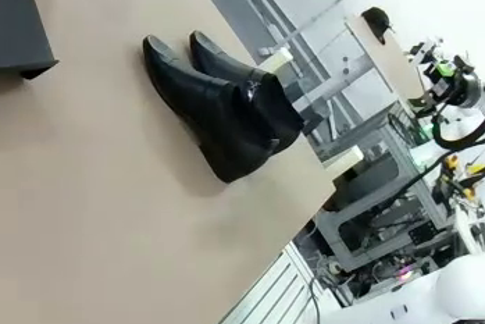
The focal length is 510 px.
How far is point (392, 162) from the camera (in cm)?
280.1
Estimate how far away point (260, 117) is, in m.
0.784
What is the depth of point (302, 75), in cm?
404.3
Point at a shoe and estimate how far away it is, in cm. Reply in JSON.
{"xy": [236, 141], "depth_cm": 73.9}
